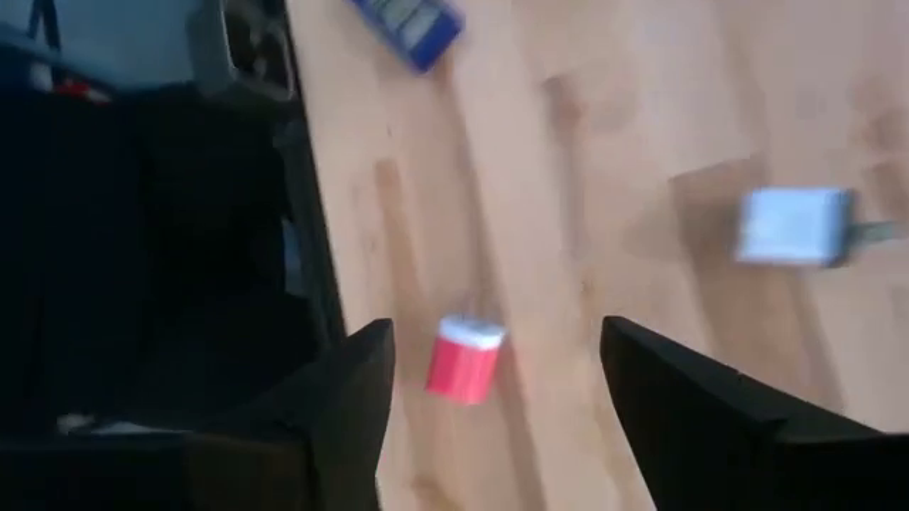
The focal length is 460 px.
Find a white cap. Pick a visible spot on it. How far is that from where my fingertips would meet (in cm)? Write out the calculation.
Where the fingertips would meet: pixel (508, 333), depth ≈ 10.9 cm
White cap: pixel (477, 334), depth ≈ 21.2 cm
Forward = object depth − fingertip depth = 21.2 − 10.9 = 10.3 cm
Right of the fingertips ≈ -0.4 cm
Down from the fingertips ≈ 1.8 cm
Straight-line distance = √(forward² + right² + down²) = √(10.3² + (-0.4)² + 1.8²) = 10.5 cm
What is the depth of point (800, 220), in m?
0.169
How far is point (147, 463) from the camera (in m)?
0.035
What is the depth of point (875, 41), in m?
0.186
